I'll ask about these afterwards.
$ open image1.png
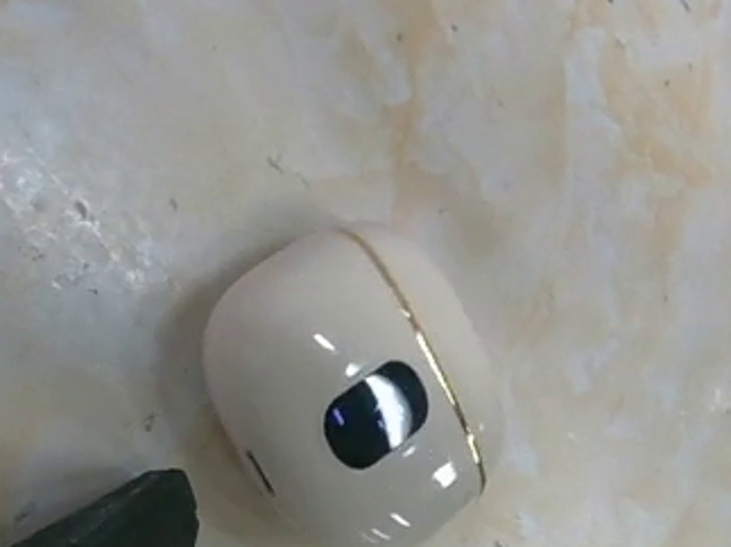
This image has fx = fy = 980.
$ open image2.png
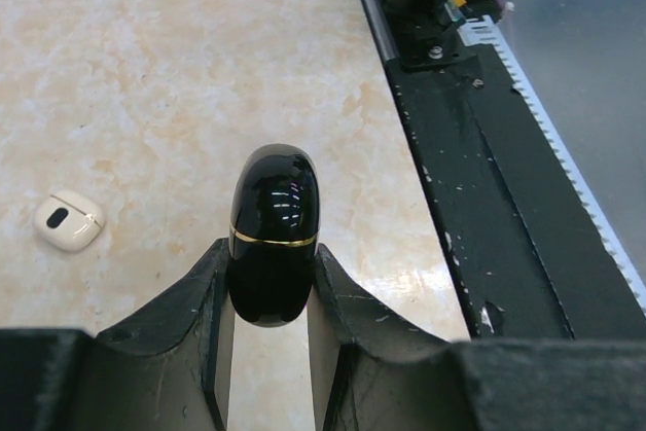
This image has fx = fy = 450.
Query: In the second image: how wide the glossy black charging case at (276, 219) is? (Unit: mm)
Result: 21 millimeters
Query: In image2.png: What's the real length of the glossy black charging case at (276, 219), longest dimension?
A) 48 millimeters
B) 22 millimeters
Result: A
